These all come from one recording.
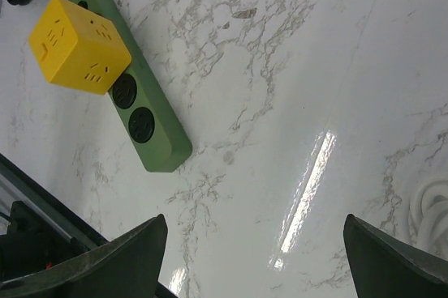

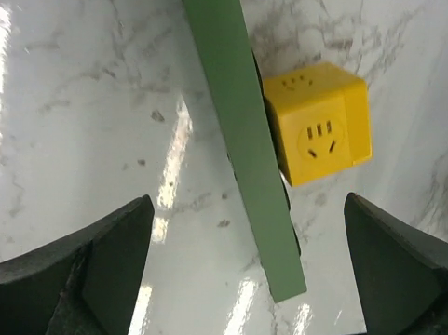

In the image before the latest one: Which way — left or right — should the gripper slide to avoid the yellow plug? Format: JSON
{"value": "right"}

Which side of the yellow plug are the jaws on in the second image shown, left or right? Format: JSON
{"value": "left"}

